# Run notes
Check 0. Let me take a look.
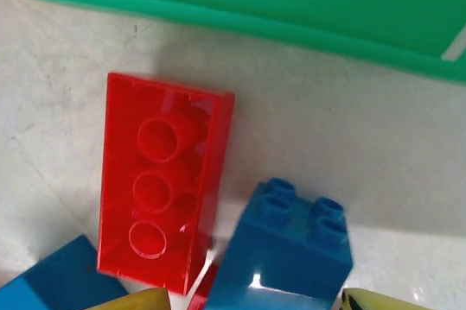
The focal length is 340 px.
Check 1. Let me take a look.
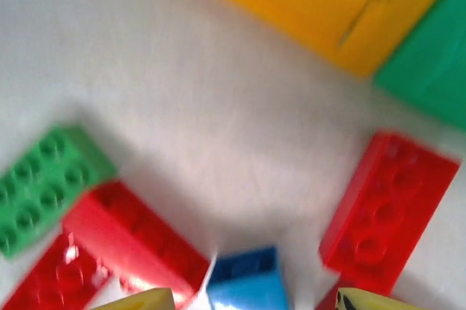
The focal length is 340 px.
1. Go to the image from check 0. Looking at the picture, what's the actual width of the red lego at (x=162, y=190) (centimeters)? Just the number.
3.6
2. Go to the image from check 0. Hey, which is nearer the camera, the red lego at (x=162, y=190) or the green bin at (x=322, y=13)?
green bin
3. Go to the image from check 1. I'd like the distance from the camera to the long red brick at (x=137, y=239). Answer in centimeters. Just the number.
14.0
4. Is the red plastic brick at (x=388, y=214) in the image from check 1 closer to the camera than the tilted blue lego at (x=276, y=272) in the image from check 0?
No.
